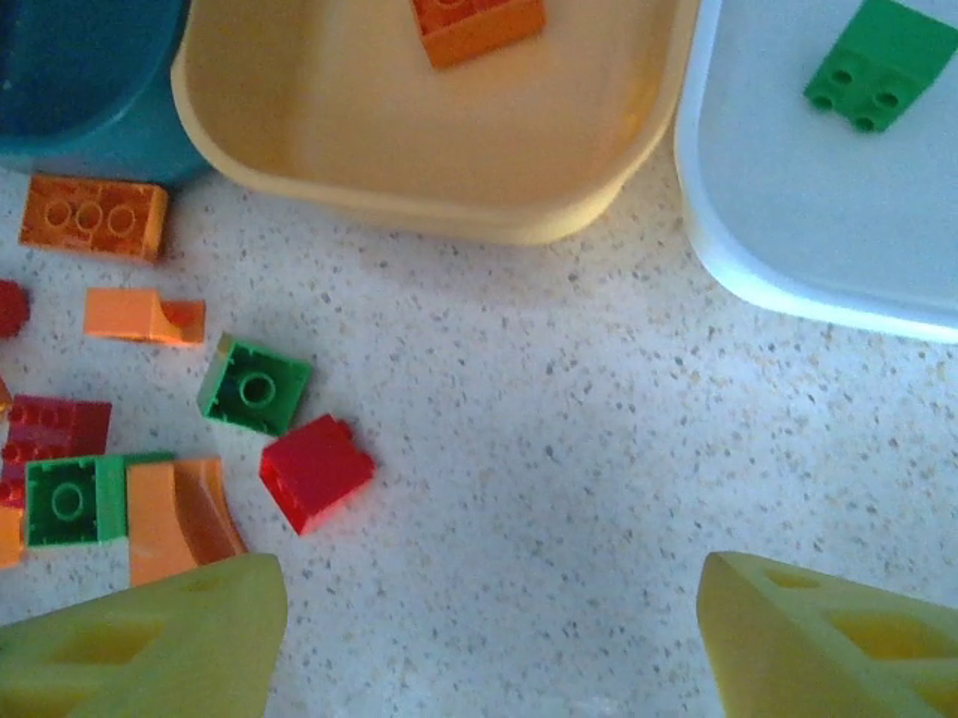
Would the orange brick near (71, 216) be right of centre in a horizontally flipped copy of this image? yes
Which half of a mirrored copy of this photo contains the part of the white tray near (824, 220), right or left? left
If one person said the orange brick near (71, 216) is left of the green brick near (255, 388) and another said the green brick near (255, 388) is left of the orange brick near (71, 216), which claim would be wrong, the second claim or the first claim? the second claim
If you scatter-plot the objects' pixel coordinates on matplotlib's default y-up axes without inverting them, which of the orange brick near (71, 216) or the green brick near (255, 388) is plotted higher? the green brick
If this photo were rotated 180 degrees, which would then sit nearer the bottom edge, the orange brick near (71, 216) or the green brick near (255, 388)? the orange brick
